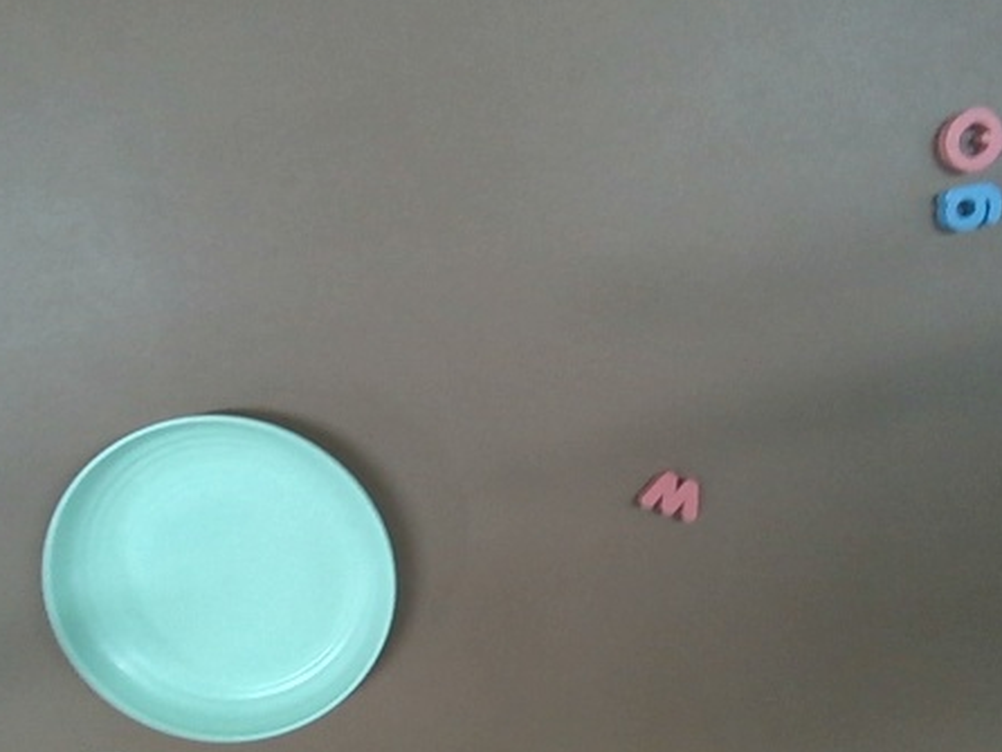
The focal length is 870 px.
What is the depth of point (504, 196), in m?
0.479
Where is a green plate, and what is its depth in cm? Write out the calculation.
Location: (221, 580)
Opposite edges: (43, 578), (394, 578)
Size in the image = 394 - 43 = 351 px
Physical size ~ 19.9 cm
Depth = focal length * physical size / size in the image = 870 * 19.9 / 351 = 49.3 cm
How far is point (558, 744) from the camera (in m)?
0.563
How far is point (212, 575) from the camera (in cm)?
52.0
